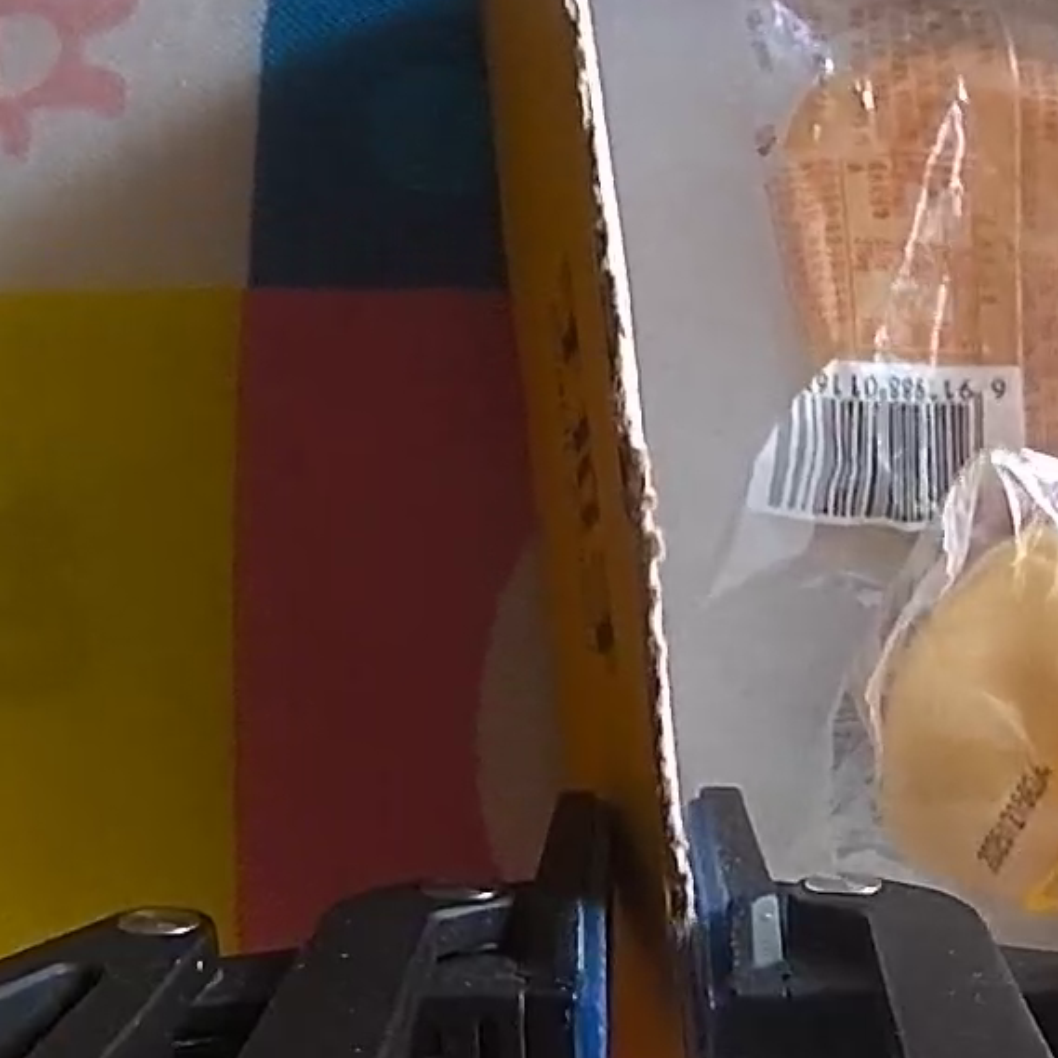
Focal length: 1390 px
(1) Not the length, the width: how wide is the barcode label at [874, 445]?
Solution: 27 mm
(2) Tell me how far into the scene the barcode label at [874, 445] sits, measured from the camera.
Solution: 171 mm
